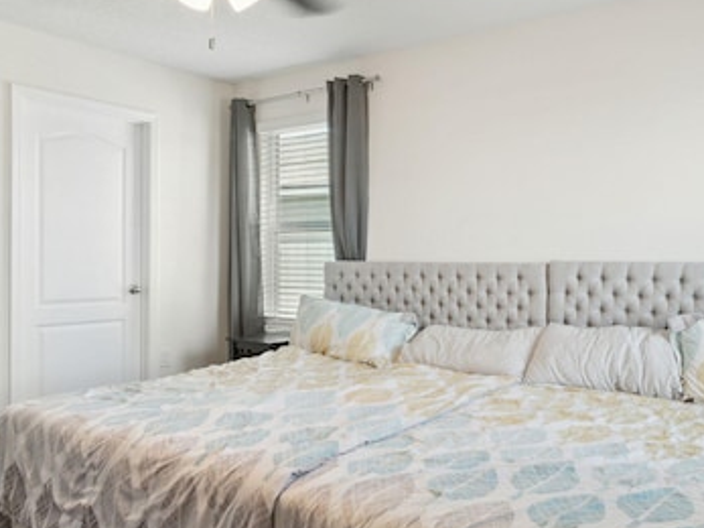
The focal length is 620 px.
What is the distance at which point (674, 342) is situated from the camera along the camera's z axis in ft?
9.14

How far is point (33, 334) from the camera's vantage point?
4.16 metres

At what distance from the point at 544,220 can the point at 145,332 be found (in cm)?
298

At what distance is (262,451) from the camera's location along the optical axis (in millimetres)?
2077

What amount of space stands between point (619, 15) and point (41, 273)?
3.82 meters

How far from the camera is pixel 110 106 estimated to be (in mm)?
4402

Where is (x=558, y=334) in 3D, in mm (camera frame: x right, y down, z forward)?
(1088, 365, 3166)

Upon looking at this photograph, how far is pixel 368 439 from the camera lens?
2188mm

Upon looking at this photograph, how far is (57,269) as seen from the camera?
428 centimetres

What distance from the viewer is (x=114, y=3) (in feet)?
11.5

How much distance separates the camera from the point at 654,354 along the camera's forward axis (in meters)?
2.77

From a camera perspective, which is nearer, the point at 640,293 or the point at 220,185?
the point at 640,293

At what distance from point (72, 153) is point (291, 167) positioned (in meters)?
1.50

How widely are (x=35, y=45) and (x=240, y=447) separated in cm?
315

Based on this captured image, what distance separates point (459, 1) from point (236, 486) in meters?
2.66

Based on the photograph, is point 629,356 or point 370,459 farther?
point 629,356

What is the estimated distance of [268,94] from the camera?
16.4 feet

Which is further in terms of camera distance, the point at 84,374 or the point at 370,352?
the point at 84,374

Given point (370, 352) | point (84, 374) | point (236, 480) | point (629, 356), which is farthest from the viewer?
point (84, 374)

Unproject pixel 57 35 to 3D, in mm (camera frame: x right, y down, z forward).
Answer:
(-1829, -1445, 4097)

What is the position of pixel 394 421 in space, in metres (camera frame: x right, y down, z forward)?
(0.17, 0.60, 2.41)

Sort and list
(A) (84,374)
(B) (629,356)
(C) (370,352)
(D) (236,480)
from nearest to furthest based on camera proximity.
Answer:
(D) (236,480), (B) (629,356), (C) (370,352), (A) (84,374)

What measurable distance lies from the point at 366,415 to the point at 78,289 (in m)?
2.70
